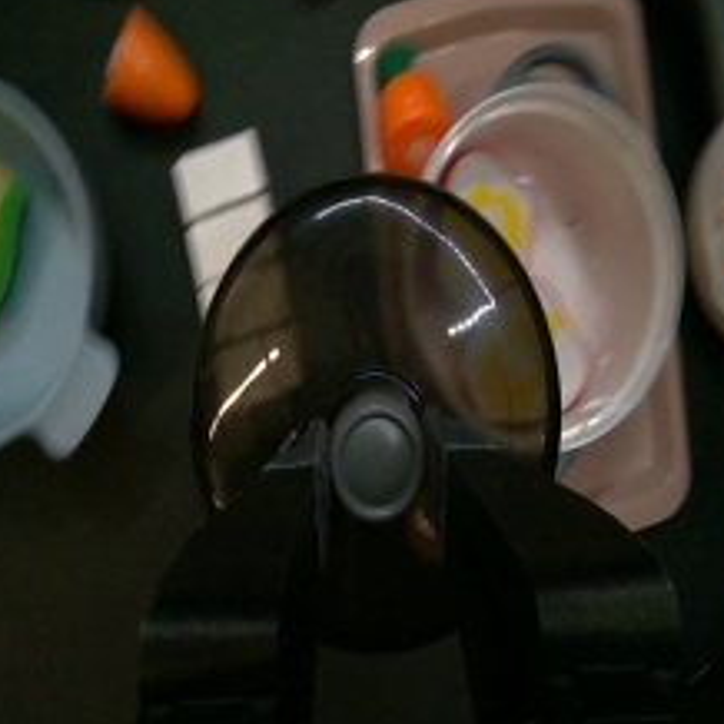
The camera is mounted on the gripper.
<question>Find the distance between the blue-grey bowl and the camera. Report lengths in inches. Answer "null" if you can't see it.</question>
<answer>10.2 in</answer>
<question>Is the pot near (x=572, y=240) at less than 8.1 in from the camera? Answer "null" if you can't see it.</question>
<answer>no</answer>
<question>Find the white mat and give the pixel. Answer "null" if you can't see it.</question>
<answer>null</answer>
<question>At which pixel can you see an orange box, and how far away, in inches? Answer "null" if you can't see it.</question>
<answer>null</answer>
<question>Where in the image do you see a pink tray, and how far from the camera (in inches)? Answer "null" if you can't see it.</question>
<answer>(x=486, y=21), 11.5 in</answer>
